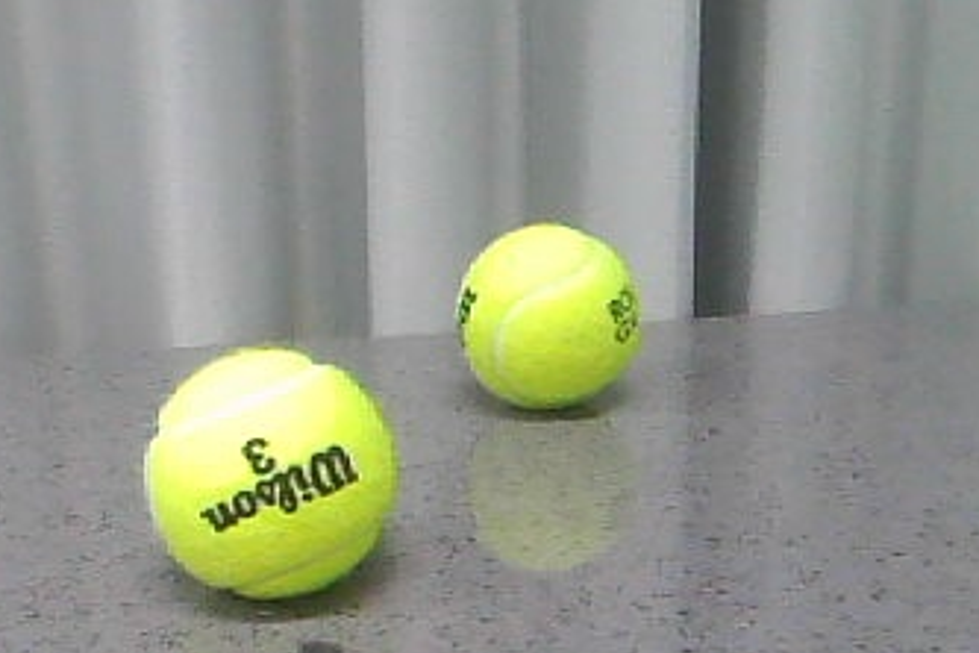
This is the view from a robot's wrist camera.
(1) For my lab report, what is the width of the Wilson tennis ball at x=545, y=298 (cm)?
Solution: ~6.3 centimetres.
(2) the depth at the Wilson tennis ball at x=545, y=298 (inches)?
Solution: ~20.1 inches.
